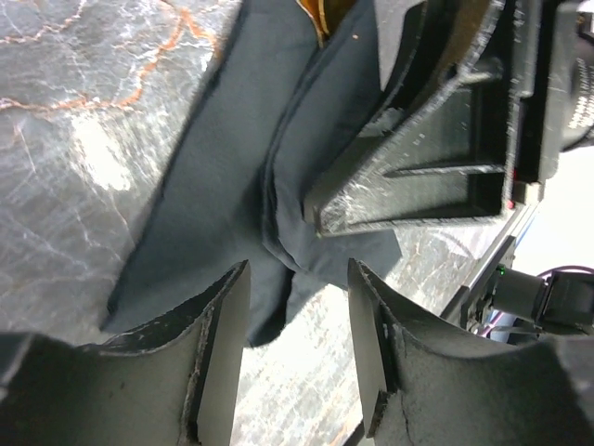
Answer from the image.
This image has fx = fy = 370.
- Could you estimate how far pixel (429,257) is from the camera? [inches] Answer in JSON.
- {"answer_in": 13.5}
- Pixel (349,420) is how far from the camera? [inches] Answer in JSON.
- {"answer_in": 11.6}
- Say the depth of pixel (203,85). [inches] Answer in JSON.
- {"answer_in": 5.3}
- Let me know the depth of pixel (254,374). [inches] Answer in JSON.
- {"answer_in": 7.6}
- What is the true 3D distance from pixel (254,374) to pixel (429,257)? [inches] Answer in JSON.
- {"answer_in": 8.4}
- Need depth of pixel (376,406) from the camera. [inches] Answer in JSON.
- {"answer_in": 3.7}
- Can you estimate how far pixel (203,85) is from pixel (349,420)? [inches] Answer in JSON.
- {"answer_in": 10.8}
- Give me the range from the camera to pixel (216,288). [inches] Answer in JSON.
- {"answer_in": 4.5}
